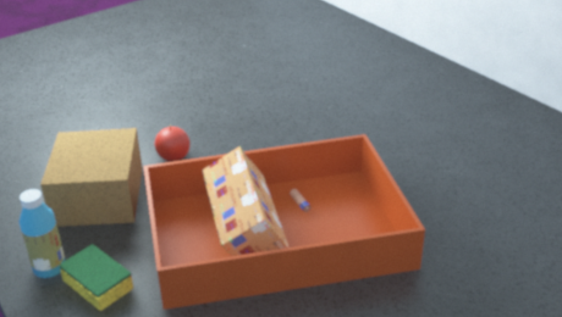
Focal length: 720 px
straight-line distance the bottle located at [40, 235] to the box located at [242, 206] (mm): 300
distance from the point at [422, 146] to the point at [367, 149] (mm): 163
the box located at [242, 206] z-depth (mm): 1066
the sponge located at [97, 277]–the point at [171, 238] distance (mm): 155
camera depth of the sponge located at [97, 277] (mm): 1027
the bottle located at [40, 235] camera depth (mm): 1029
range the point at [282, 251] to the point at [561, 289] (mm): 390
